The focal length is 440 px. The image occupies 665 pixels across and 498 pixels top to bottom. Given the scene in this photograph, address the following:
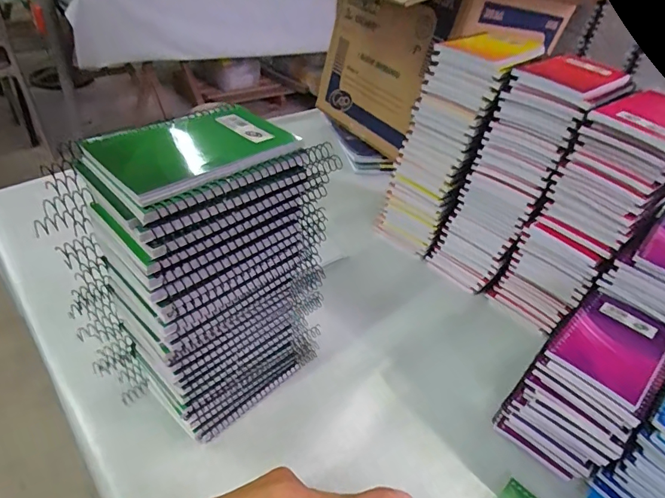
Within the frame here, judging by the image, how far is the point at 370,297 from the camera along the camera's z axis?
1.981 feet

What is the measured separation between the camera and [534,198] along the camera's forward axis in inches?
21.17

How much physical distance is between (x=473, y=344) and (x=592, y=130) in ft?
0.89

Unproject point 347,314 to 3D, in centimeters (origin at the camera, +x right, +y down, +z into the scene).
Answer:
(1.8, 8.4, 56.4)

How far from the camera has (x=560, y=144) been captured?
506 mm

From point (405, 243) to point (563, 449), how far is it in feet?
1.15

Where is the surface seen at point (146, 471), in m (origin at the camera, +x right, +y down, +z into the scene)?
(-0.171, 0.205, 0.391)

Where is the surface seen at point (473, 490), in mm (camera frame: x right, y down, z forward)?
(133, 228, 415)

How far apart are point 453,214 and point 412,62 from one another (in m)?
0.32

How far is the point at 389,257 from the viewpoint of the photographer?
0.69 meters

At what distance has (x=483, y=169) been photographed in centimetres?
56.8

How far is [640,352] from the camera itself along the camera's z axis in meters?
0.44

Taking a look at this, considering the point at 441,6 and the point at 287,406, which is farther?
the point at 441,6

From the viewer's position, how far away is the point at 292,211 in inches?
13.55

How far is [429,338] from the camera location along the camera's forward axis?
56.8 centimetres

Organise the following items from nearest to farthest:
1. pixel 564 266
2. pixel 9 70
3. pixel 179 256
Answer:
pixel 179 256
pixel 564 266
pixel 9 70

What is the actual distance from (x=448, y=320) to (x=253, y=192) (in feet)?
1.27

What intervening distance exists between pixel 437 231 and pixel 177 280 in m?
0.45

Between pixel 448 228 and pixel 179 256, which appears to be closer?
pixel 179 256

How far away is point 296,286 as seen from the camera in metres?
0.42

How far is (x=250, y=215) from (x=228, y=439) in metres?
0.24

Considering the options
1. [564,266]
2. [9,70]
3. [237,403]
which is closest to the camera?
[237,403]
